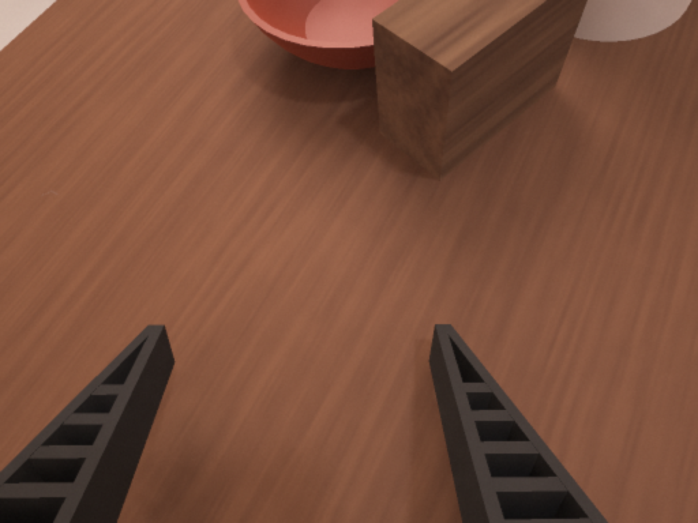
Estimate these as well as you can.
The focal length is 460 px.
How long would a straight line from the block at (465, 71) to the spot at pixel (585, 66) be (centimeters)? 9.0 cm.
Tell me how far into the scene the block at (465, 71) sits, measured from the camera. (in centimeters) 13.2 cm.
What is the depth value of the spot at pixel (171, 324) (centimeters)? 15.9 cm.
Tell me if the spot at pixel (273, 64) is beyond 48 cm from the camera. No.
How far from the camera would you say the spot at pixel (638, 240) is (centimeters)? 15.3 cm.
For this photo, is the spot at pixel (569, 226) or the spot at pixel (505, 25) closer to the camera? The spot at pixel (505, 25).
The spot at pixel (585, 66) and the spot at pixel (471, 304): which of them is farther from the lens? The spot at pixel (585, 66).
